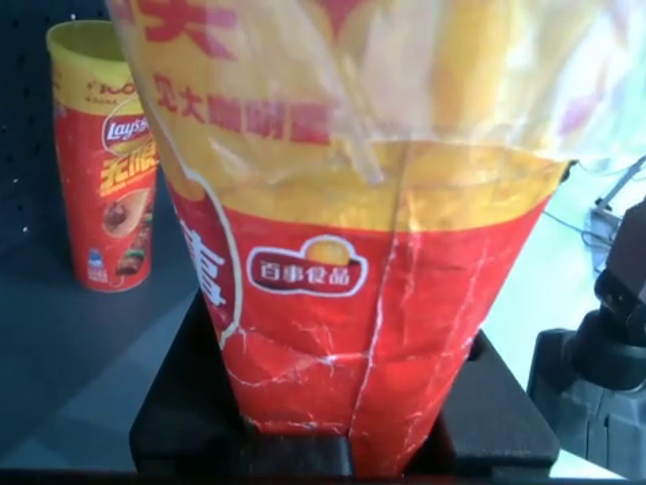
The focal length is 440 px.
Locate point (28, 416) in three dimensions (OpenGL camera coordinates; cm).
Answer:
(-18.6, -11.0, -25.8)

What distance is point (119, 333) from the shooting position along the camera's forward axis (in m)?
0.327

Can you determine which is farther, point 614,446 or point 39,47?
point 614,446

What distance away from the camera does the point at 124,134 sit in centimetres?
25.8

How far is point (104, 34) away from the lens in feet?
0.844

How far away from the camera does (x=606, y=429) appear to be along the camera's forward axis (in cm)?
45.6

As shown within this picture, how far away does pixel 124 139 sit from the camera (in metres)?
0.261

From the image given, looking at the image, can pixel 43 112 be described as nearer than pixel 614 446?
Yes

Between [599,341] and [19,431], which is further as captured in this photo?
[599,341]

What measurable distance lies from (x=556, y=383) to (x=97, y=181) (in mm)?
487

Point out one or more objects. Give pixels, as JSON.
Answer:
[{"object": "held can", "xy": [374, 270]}]

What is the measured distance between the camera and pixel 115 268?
33.0 centimetres

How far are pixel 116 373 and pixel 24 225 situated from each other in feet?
0.488

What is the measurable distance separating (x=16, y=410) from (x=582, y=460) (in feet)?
1.542

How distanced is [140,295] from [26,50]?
0.650ft

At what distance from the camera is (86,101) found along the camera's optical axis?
0.772 feet

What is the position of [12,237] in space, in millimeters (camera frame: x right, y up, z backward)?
(-250, 4, -331)

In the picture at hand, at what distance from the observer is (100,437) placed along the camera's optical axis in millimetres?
265
